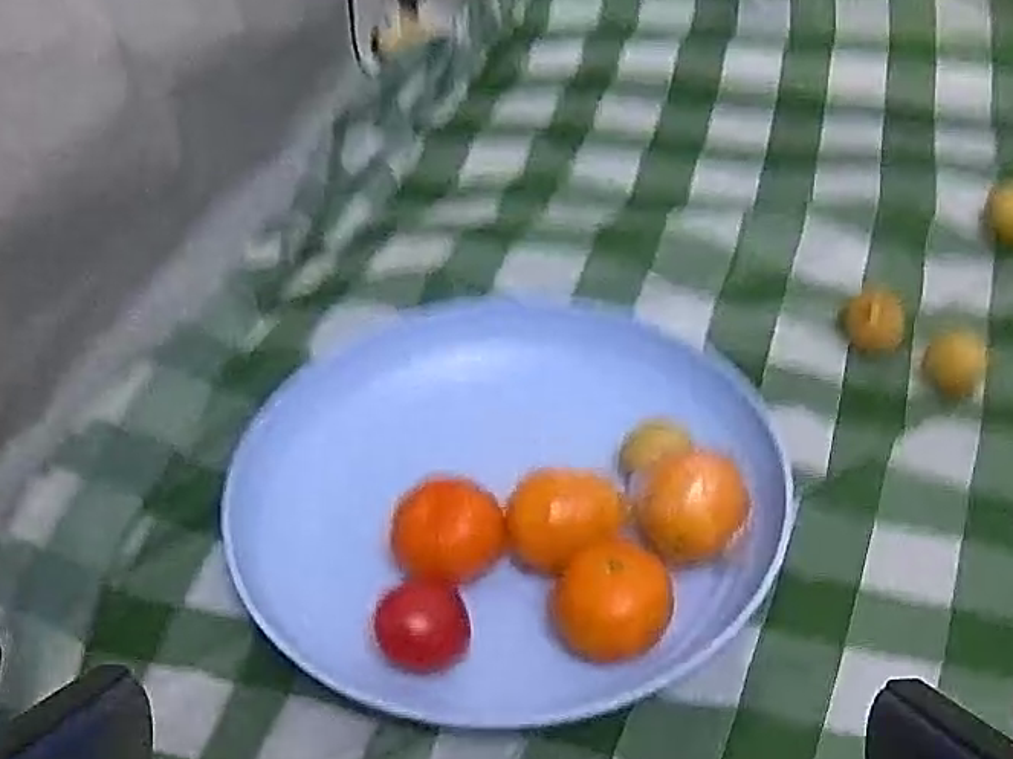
**Question:** To fill a windowsill from end to end, which would you need a greater number of, the red tomato at (422,622) or the plate at (498,388)?
**Answer:** the red tomato

**Question:** Holding which one near the lens would let the robot see less of the scene, the red tomato at (422,622) or the plate at (498,388)?
**Answer:** the plate

